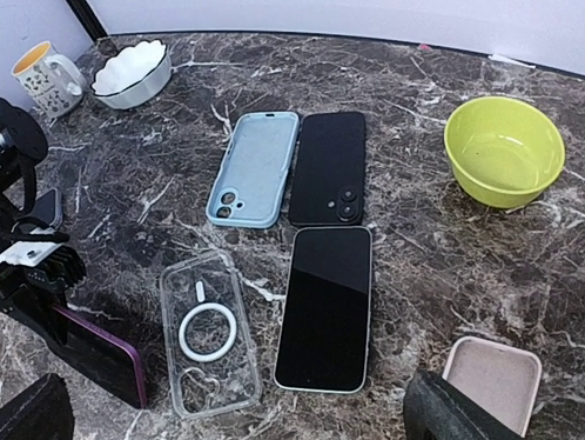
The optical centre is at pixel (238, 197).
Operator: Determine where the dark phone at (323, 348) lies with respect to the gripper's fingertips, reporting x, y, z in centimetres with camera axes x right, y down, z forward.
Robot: 6.6, 6.5, 19.8
